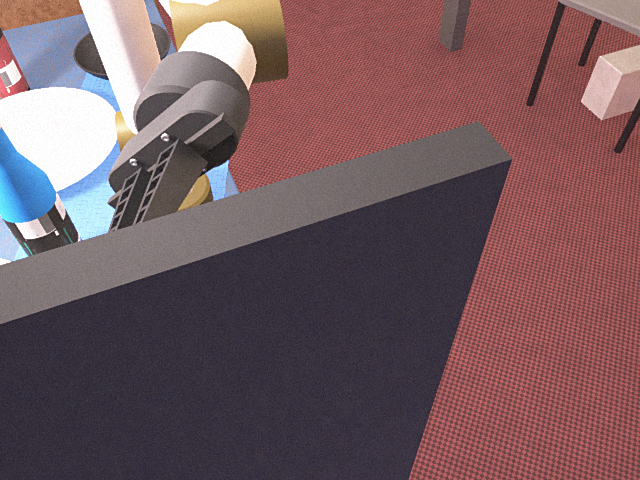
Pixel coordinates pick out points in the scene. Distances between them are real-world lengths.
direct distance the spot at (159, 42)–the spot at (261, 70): 62.5 cm
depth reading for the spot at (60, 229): 63.6 cm
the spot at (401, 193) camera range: 17.5 cm
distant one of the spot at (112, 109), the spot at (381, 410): the spot at (112, 109)
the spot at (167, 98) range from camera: 35.2 cm
